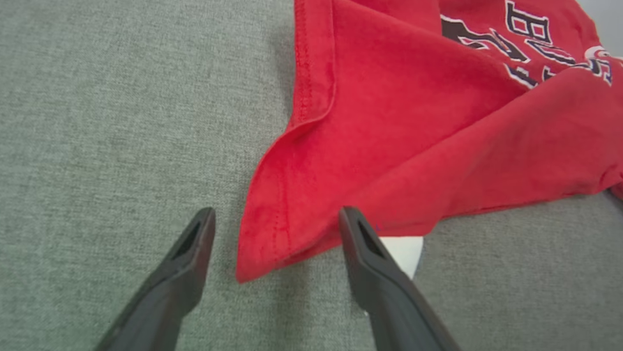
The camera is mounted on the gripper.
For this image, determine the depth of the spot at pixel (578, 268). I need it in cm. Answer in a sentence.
Relative to the camera, the spot at pixel (578, 268) sits at a depth of 17.4 centimetres.
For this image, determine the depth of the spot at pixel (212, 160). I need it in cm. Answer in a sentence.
From where the picture was taken, the spot at pixel (212, 160) is about 12.6 centimetres away.
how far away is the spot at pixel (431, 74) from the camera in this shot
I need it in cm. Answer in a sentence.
The spot at pixel (431, 74) is at a depth of 17.5 centimetres.
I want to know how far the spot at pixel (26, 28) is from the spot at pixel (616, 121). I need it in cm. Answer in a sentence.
The real-world distance between the spot at pixel (26, 28) and the spot at pixel (616, 121) is approximately 33.3 centimetres.
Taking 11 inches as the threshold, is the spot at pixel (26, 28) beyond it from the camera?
No.
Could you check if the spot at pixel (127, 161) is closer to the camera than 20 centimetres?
Yes.
